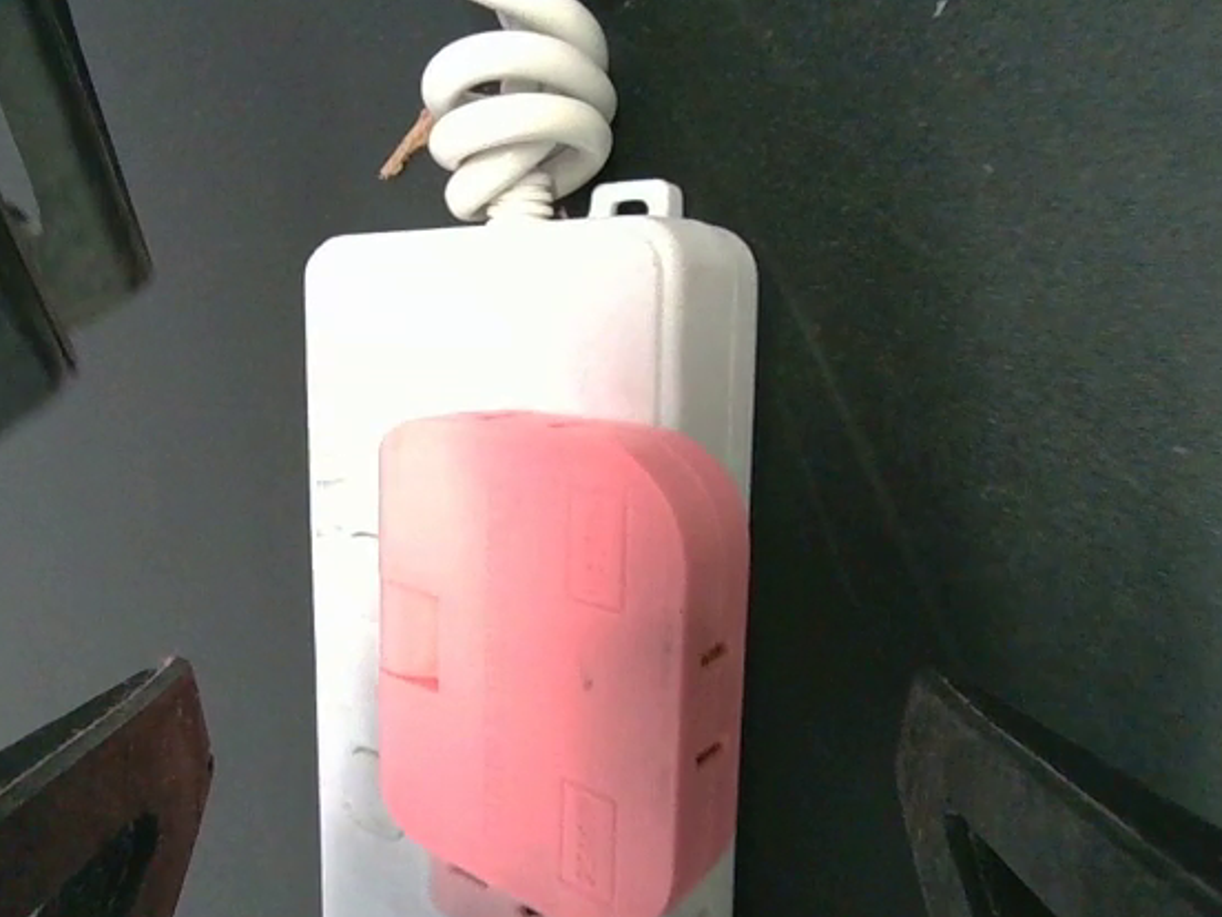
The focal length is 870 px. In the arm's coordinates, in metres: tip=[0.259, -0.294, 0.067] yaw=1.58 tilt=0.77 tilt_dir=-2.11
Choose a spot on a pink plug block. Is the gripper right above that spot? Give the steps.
Pink plug block: at (563, 557)
Spot straight below the gripper: (611, 697)
Error right in the picture ≈ -0.007 m
Error up in the picture ≈ 0.016 m
Picture right, in the arm's axes = (cos(yaw), sin(yaw)) = (cos(1.58), sin(1.58)) = (-0.009, 1.000)
Picture up, in the arm's axes = (-sin(yaw), cos(yaw)) = (-1.000, -0.009)
Move = error right × picture right + error up × picture up = -0.007 × (-0.009, 1.000) + 0.016 × (-1.000, -0.009) = (-0.016, -0.007) m
New position = tip + move = (0.259, -0.294) + (-0.016, -0.007) = (0.243, -0.301) m
Distance to move = √((-0.016)² + (-0.007)²) = 0.017 m
Lined up (within 0.02 m)? 0.017 < 0.02, so yes
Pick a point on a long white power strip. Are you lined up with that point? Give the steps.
Long white power strip: at (603, 317)
Spot straight below the gripper: (611, 697)
Error right in the picture ≈ -0.014 m
Error up in the picture ≈ 0.046 m
Picture right, in the arm's axes = (cos(yaw), sin(yaw)) = (cos(1.58), sin(1.58)) = (-0.009, 1.000)
Picture up, in the arm's axes = (-sin(yaw), cos(yaw)) = (-1.000, -0.009)
Move = error right × picture right + error up × picture up = -0.014 × (-0.009, 1.000) + 0.046 × (-1.000, -0.009) = (-0.046, -0.014) m
New position = tip + move = (0.259, -0.294) + (-0.046, -0.014) = (0.213, -0.308) m
Distance to move = √((-0.046)² + (-0.014)²) = 0.048 m
Lined up (within 0.02 m)? 0.048 ≥ 0.02, so no
